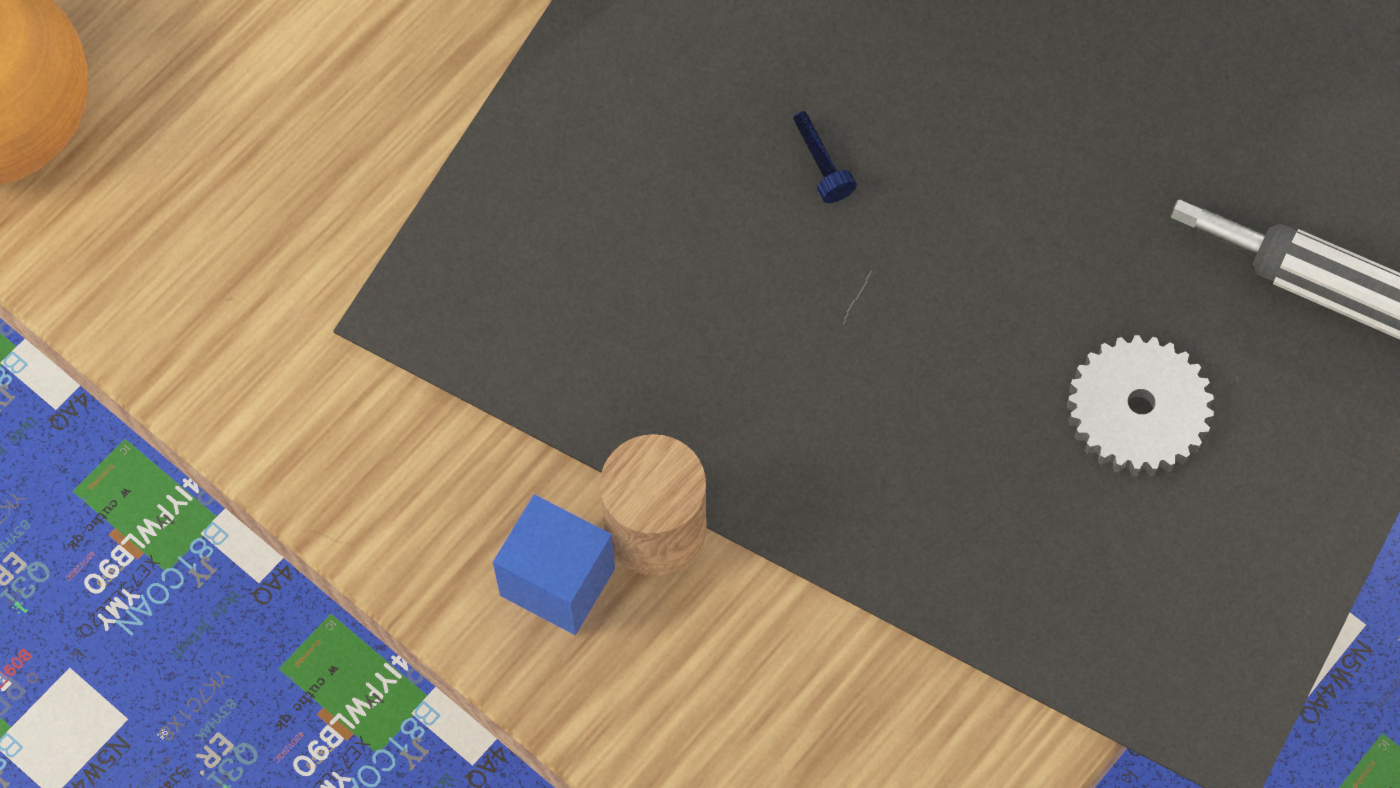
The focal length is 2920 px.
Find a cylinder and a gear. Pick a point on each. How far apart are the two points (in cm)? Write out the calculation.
Cylinder: pixel (654, 504), depth ≈ 102.0 cm
Gear: pixel (1129, 429), depth ≈ 107.0 cm
Gap in the image plane ≈ 17.5 cm
Depth gap = 107.0 - 102.0 = 5.0 cm
Total distance = sqrt(gap in the image plane^2 + depth gap^2) = sqrt(17.5^2 + 5.0^2) = 18.2 cm
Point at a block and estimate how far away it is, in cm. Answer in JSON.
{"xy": [554, 564], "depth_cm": 102.2}
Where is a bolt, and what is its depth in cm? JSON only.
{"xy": [833, 178], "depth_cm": 110.3}
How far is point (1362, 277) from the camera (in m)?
1.078
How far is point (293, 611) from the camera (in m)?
1.692
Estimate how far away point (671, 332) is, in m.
1.094
